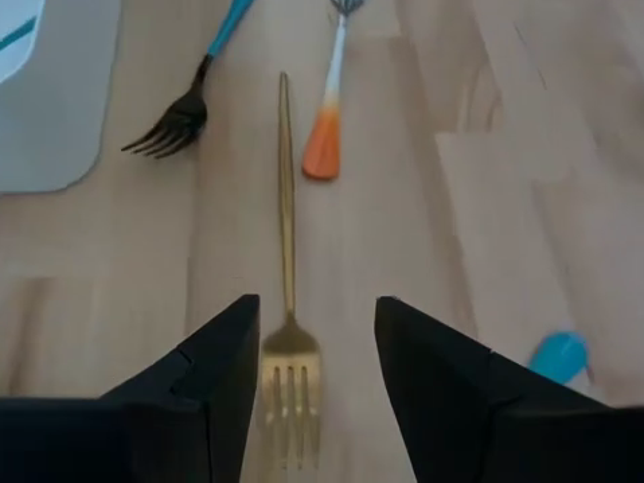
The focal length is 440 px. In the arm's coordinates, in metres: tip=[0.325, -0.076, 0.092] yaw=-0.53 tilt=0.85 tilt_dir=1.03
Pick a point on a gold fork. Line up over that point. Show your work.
Gold fork: at (289, 349)
Where the gripper would land: (308, 392)
Gap right in the image ≈ -0.008 m
Gap up in the image ≈ 0.020 m
Image right, in the arm's axes = (cos(yaw), sin(yaw)) = (cos(-0.53), sin(-0.53)) = (0.863, -0.506)
Image up, in the arm's axes = (-sin(yaw), cos(yaw)) = (0.506, 0.863)
Move = gap right * image right + gap up * image up = -0.008 * (0.863, -0.506) + 0.020 * (0.506, 0.863) = (0.003, 0.021) m
New position = tip + move = (0.325, -0.076) + (0.003, 0.021) = (0.328, -0.055) m
Distance to move = sqrt(0.003^2 + 0.021^2) = 0.021 m
Lined up already (within 0.02 m)? 0.021 >= 0.02, so no
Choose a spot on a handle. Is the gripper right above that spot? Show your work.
Handle: at (287, 164)
Where the gripper would land: (308, 392)
Gap right in the image ≈ -0.009 m
Gap up in the image ≈ 0.120 m
Image right, in the arm's axes = (cos(yaw), sin(yaw)) = (cos(-0.53), sin(-0.53)) = (0.863, -0.506)
Image up, in the arm's axes = (-sin(yaw), cos(yaw)) = (0.506, 0.863)
Move = gap right * image right + gap up * image up = -0.009 * (0.863, -0.506) + 0.120 * (0.506, 0.863) = (0.053, 0.108) m
New position = tip + move = (0.325, -0.076) + (0.053, 0.108) = (0.378, 0.032) m
Distance to move = sqrt(0.053^2 + 0.108^2) = 0.120 m
Lined up (within 0.02 m)? 0.120 >= 0.02, so no
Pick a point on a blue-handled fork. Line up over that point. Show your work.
Blue-handled fork: at (176, 131)
Where the gripper would land: (308, 392)
Gap right in the image ≈ -0.072 m
Gap up in the image ≈ 0.143 m
Image right, in the arm's axes = (cos(yaw), sin(yaw)) = (cos(-0.53), sin(-0.53)) = (0.863, -0.506)
Image up, in the arm's axes = (-sin(yaw), cos(yaw)) = (0.506, 0.863)
Move = gap right * image right + gap up * image up = -0.072 * (0.863, -0.506) + 0.143 * (0.506, 0.863) = (0.010, 0.160) m
New position = tip + move = (0.325, -0.076) + (0.010, 0.160) = (0.335, 0.084) m
Distance to move = sqrt(0.010^2 + 0.160^2) = 0.160 m
Lined up already (within 0.02 m)? 0.160 >= 0.02, so no
